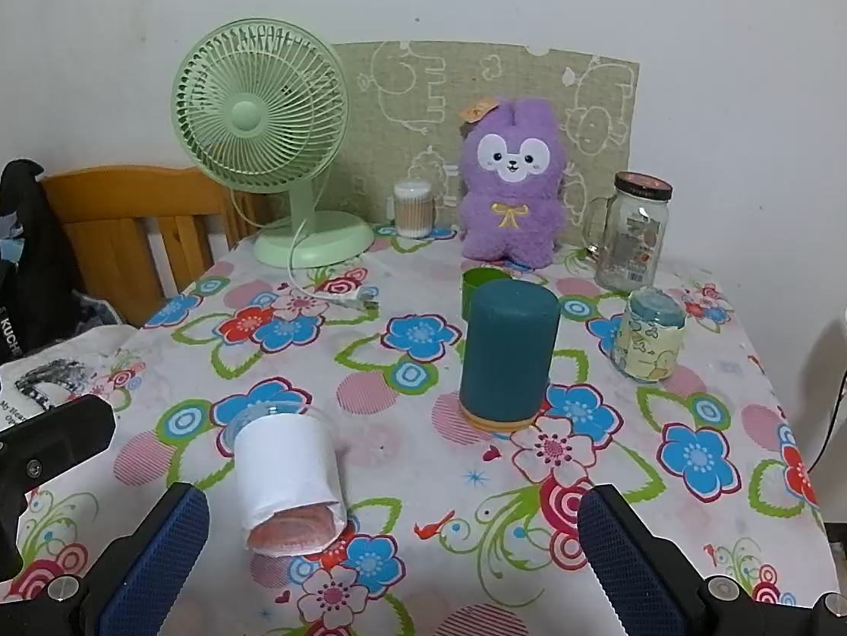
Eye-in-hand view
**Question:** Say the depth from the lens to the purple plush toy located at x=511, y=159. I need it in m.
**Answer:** 0.530 metres

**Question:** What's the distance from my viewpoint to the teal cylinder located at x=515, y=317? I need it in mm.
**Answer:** 298 millimetres

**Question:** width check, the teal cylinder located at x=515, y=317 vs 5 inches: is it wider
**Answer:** no

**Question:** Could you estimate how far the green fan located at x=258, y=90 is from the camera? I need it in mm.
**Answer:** 428 millimetres

